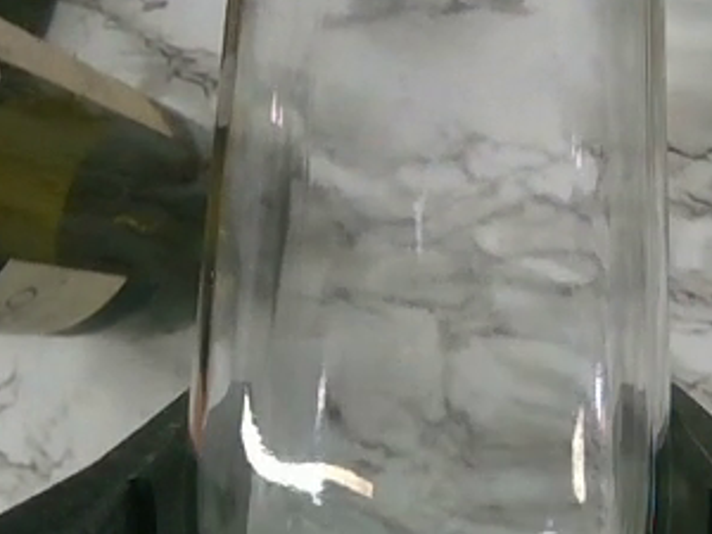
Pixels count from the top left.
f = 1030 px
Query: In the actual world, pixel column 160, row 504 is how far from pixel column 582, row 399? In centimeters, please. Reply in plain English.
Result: 4.7 cm
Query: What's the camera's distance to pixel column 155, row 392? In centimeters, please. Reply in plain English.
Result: The depth is 34.0 cm.
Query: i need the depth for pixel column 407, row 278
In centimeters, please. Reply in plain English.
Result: Maybe 11.9 cm.
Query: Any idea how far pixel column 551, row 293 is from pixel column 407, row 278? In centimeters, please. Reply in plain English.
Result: approx 1.7 cm
